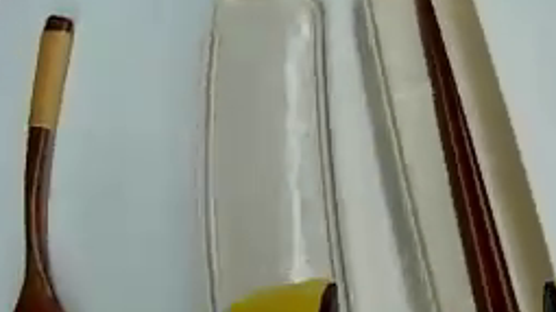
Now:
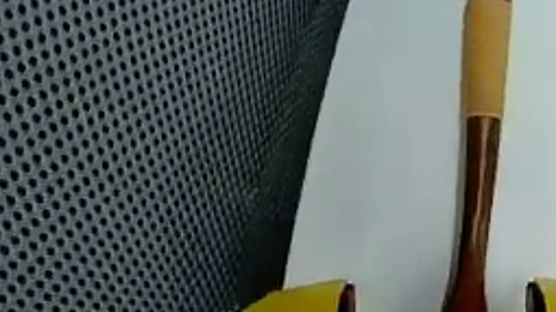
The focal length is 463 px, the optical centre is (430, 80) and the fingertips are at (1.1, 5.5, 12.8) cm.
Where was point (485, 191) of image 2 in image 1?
[37, 186]
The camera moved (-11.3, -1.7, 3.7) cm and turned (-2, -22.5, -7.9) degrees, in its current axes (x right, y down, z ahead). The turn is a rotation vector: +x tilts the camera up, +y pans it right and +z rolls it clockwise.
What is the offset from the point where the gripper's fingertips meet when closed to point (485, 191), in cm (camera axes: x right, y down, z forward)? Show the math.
Match in image 1: (37, 186)
Lens distortion: too large to triangulate
Depth by eye ≈ 14.0 cm
Right of the camera = (x - centre x) · depth / focal length = (485 - 430) · 14.0 / 463 = 1.7 cm
Down from the camera = (y - centre y) · depth / focal length = (191 - 80) · 14.0 / 463 = 3.4 cm
Offset = (right, down, depth) - fingertips = (1.7, 3.4, 14.0) - (1.1, 5.5, 12.8) = (0.6, -2.1, 1.2) cm
Would closing now pinch that exact spot? no
